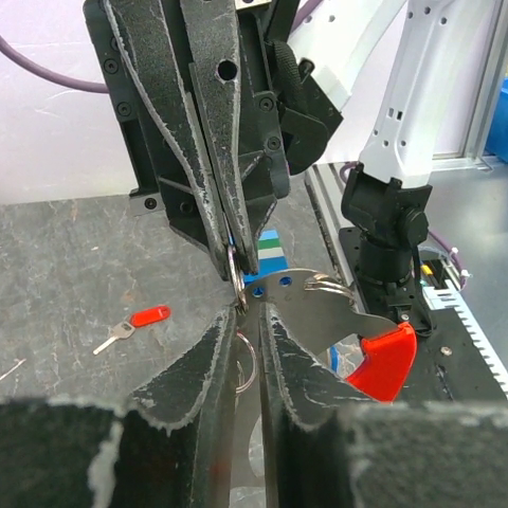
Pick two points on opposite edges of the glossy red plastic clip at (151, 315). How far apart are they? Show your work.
True span: about 4.8 cm
Edge pixels: (130, 322), (170, 309)
Span in the image = sqrt((170 - 130)^2 + (322 - 309)^2) = 42 px
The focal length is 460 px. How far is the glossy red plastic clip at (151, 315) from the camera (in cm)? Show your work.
Distance = focal length * true span / span in the image = 460 * 4.8 / 42 = 52.6 cm
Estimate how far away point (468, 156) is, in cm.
80.9
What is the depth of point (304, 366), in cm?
9.2
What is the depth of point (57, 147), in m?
0.76
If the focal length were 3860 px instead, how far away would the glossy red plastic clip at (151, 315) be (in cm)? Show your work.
Distance = focal length * true span / span in the image = 3860 * 4.8 / 42 = 441.1 cm
